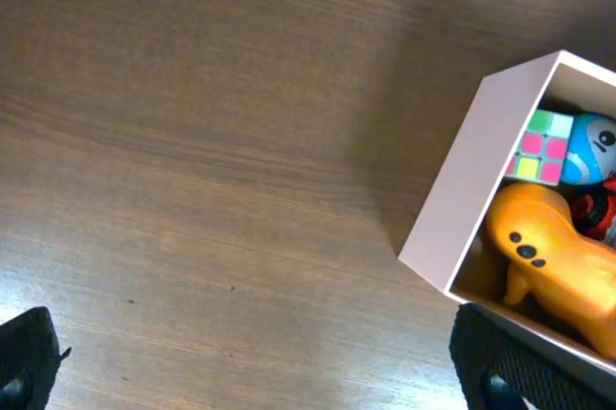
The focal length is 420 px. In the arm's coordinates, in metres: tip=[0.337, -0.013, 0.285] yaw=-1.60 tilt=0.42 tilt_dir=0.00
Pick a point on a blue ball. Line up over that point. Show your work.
Blue ball: pixel (600, 141)
Going straight down, the gripper lands at: (264, 206)
Offset right in the image ≈ 0.266 m
Offset up in the image ≈ 0.061 m
Image right, in the arm's axes = (cos(yaw), sin(yaw)) = (cos(-1.60), sin(-1.60)) = (-0.029, -1.000)
Image up, in the arm's axes = (-sin(yaw), cos(yaw)) = (1.000, -0.029)
Move = offset right · image right + offset up · image up = 0.266 · (-0.029, -1.000) + 0.061 · (1.000, -0.029) = (0.053, -0.268) m
Goal = tip + move = (0.337, -0.013) + (0.053, -0.268) = (0.390, -0.281) m
Distance to move = √(0.053² + (-0.268)²) = 0.273 m
Lined up to begin with (within 0.02 m)? 0.273 ≥ 0.02, so no
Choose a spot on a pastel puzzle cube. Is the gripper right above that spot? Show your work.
Pastel puzzle cube: pixel (534, 165)
Going straight down, the gripper lands at: (264, 206)
Offset right in the image ≈ 0.216 m
Offset up in the image ≈ 0.040 m
Image right, in the arm's axes = (cos(yaw), sin(yaw)) = (cos(-1.60), sin(-1.60)) = (-0.029, -1.000)
Image up, in the arm's axes = (-sin(yaw), cos(yaw)) = (1.000, -0.029)
Move = offset right · image right + offset up · image up = 0.216 · (-0.029, -1.000) + 0.040 · (1.000, -0.029) = (0.034, -0.217) m
Goal = tip + move = (0.337, -0.013) + (0.034, -0.217) = (0.371, -0.230) m
Distance to move = √(0.034² + (-0.217)²) = 0.220 m
Lined up (within 0.02 m)? 0.220 ≥ 0.02, so no
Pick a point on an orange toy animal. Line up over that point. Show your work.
Orange toy animal: pixel (566, 268)
Going straight down, the gripper lands at: (264, 206)
Offset right in the image ≈ 0.237 m
Offset up in the image ≈ -0.040 m
Image right, in the arm's axes = (cos(yaw), sin(yaw)) = (cos(-1.60), sin(-1.60)) = (-0.029, -1.000)
Image up, in the arm's axes = (-sin(yaw), cos(yaw)) = (1.000, -0.029)
Move = offset right · image right + offset up · image up = 0.237 · (-0.029, -1.000) + (-0.040) · (1.000, -0.029) = (-0.047, -0.236) m
Goal = tip + move = (0.337, -0.013) + (-0.047, -0.236) = (0.290, -0.249) m
Distance to move = √((-0.047)² + (-0.236)²) = 0.241 m
Lined up to begin with (within 0.02 m)? 0.241 ≥ 0.02, so no
